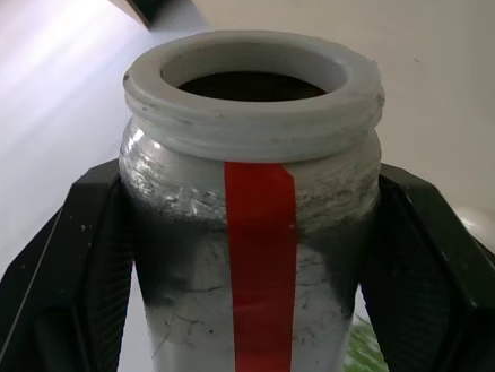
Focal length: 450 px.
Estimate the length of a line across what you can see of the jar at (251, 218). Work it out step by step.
Real span ≈ 3.9 cm
Edges: (132, 218), (371, 218)
Apparent span = 371 − 132 = 239 px
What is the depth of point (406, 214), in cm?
7.1
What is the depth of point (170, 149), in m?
0.07
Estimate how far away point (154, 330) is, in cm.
8.9
